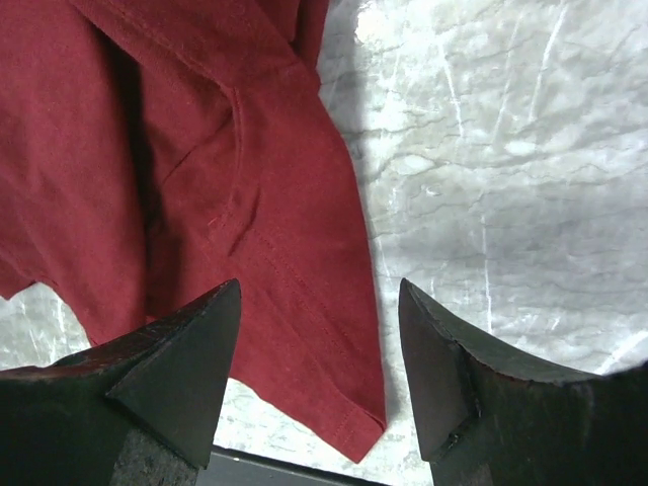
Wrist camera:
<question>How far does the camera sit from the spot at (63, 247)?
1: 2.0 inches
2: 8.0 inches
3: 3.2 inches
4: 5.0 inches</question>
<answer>2</answer>
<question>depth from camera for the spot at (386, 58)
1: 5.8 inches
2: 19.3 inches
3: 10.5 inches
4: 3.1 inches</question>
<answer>1</answer>
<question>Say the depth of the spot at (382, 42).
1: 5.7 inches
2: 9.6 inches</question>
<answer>1</answer>
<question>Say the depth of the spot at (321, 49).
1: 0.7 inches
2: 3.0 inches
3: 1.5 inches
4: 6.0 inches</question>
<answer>4</answer>
